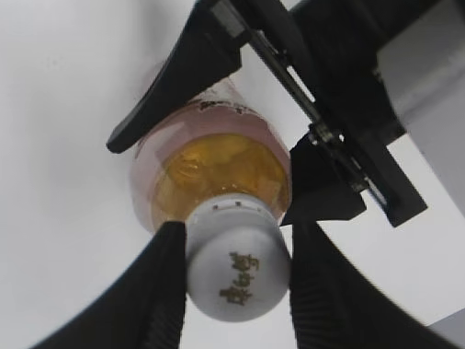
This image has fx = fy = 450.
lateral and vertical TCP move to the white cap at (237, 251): left by 0.001 meters and up by 0.009 meters
